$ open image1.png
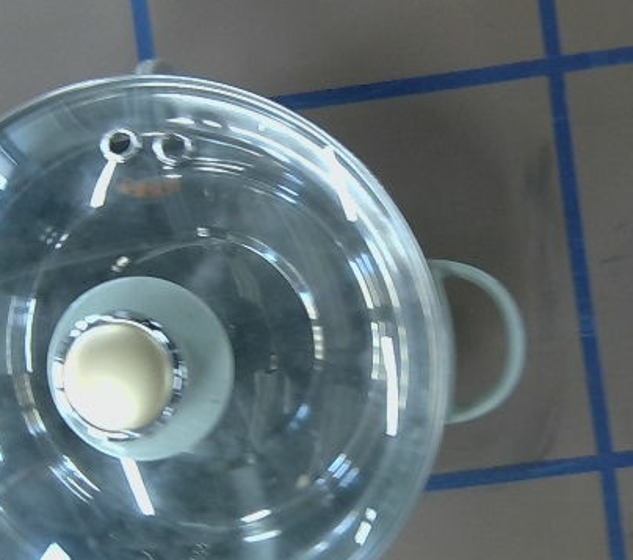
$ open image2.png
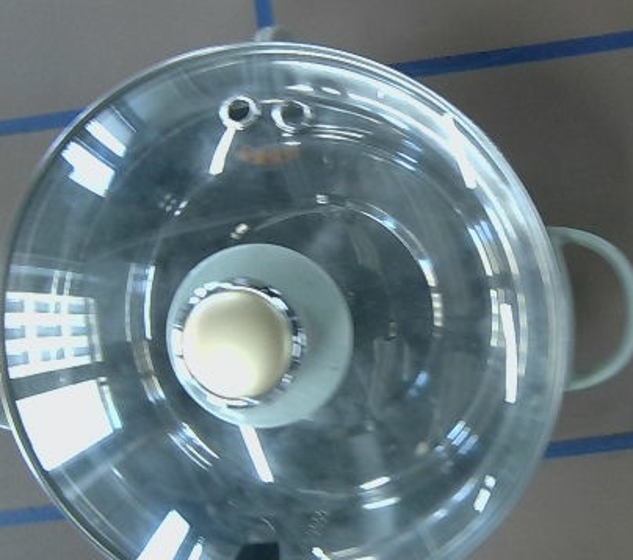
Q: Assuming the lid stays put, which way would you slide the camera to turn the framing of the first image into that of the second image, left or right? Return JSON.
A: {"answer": "left"}
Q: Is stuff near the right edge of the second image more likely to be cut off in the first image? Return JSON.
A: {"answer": "no"}
